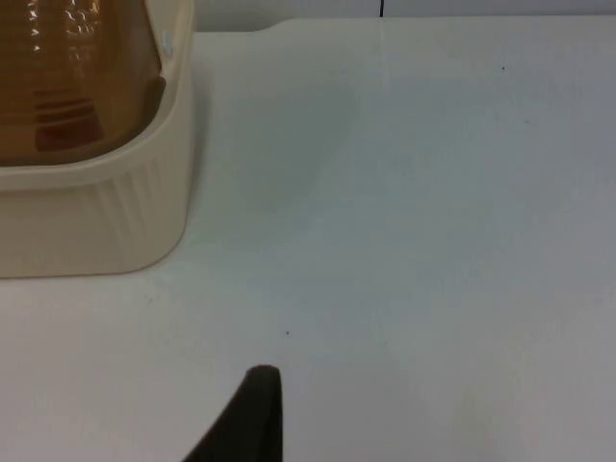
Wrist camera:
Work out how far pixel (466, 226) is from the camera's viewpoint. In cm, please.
Depth: 50.2 centimetres.
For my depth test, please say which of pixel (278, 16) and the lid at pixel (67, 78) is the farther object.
Farther: pixel (278, 16)
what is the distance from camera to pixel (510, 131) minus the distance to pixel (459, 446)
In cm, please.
Pixel (510, 131) sits 20.5 centimetres further back.
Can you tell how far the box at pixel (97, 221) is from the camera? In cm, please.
Looks like 41.7 centimetres.
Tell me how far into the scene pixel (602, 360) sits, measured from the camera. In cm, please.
About 41.8 centimetres.
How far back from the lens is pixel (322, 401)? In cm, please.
About 39.9 centimetres.
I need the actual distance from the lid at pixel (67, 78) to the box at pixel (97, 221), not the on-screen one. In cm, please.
Straight line: 10.1 centimetres.
